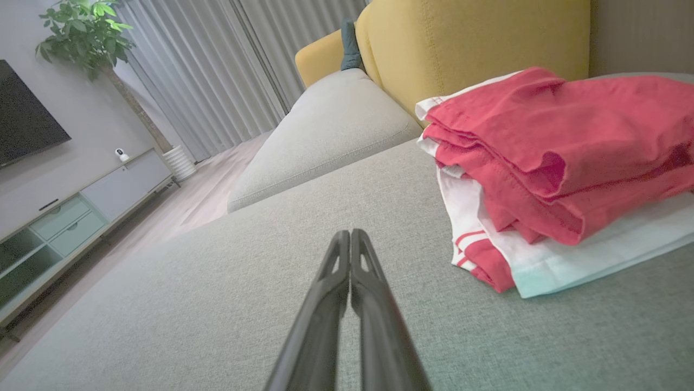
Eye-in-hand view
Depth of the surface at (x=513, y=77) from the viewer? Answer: That's 0.7 feet.
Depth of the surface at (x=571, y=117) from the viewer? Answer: That's 0.6 feet.
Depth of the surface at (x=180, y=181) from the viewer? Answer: That's 10.8 feet.
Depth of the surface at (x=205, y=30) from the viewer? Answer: That's 10.4 feet.
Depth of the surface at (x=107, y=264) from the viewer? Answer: That's 6.0 feet.
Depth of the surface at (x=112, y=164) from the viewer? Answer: That's 8.7 feet.
